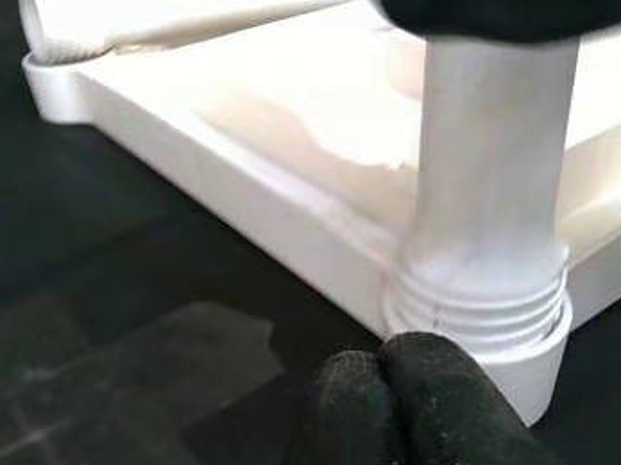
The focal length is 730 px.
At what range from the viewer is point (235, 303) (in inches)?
9.90

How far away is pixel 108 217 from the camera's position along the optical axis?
0.31 m

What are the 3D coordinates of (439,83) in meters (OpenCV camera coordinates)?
(0.028, -0.032, 0.159)

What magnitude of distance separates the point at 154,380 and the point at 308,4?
11.40 inches

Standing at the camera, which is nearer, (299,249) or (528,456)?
(528,456)

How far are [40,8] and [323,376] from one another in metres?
0.36

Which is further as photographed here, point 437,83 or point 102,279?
point 102,279

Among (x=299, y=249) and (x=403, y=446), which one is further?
(x=299, y=249)

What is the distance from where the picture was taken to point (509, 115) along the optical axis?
153 mm

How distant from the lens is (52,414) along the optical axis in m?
0.21

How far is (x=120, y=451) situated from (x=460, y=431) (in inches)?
5.95

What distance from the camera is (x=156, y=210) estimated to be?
0.31 metres

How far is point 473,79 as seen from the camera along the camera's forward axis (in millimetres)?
151

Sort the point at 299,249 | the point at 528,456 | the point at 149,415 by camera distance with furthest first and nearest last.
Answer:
1. the point at 299,249
2. the point at 149,415
3. the point at 528,456

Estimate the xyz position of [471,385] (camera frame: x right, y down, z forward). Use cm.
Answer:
(1.7, 1.6, 7.5)

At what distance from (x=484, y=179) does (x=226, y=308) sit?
0.12 meters

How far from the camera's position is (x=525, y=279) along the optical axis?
0.568 ft

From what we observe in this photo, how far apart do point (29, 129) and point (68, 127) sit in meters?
0.02

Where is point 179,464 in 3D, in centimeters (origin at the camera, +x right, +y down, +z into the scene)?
(-3.4, 6.2, 19.1)

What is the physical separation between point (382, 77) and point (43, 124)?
7.18 inches

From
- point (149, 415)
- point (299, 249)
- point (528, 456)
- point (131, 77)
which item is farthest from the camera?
point (131, 77)

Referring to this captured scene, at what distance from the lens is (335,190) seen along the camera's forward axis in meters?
0.25

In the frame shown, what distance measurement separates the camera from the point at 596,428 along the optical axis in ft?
0.63
